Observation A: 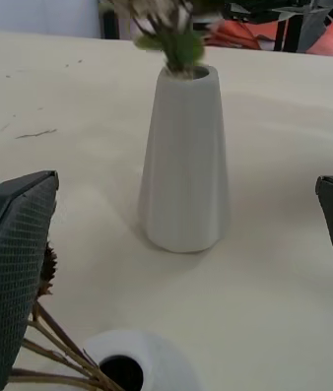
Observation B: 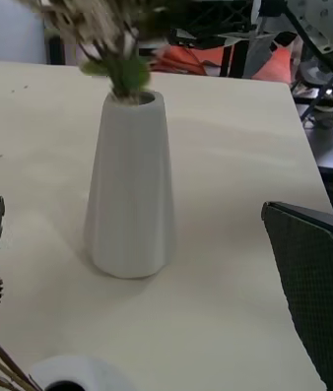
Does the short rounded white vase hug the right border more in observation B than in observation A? no
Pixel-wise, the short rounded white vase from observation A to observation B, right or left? left
